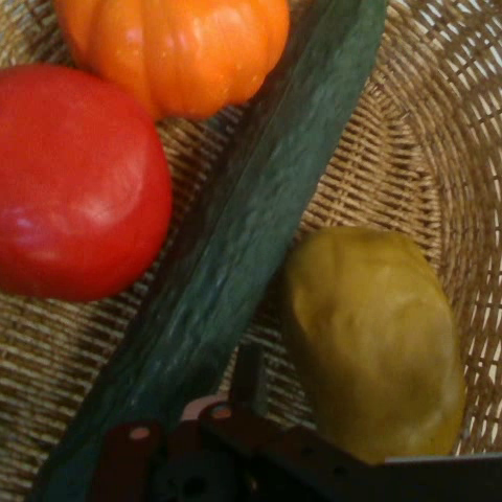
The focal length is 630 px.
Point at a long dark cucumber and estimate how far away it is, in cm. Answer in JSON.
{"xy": [236, 245], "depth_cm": 21.1}
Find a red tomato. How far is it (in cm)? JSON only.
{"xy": [54, 183], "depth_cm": 18.4}
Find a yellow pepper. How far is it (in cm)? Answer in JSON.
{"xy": [378, 340], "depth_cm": 20.6}
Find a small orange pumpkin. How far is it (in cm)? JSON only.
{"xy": [175, 47], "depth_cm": 20.7}
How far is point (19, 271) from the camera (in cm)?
18.9
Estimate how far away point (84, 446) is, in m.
0.182
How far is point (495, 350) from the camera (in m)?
0.254
